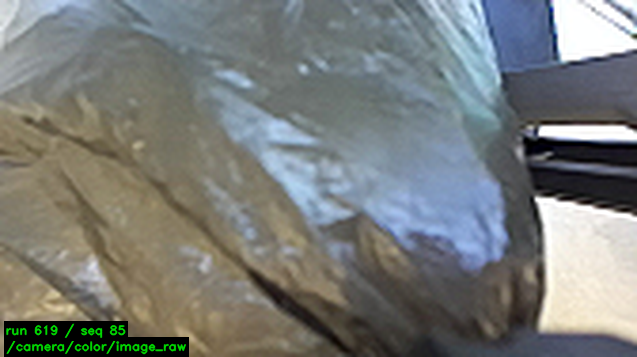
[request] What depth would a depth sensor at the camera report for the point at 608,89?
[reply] 17.7 centimetres.
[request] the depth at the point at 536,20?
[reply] 54.3 centimetres.
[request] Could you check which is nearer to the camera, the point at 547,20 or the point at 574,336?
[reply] The point at 574,336.
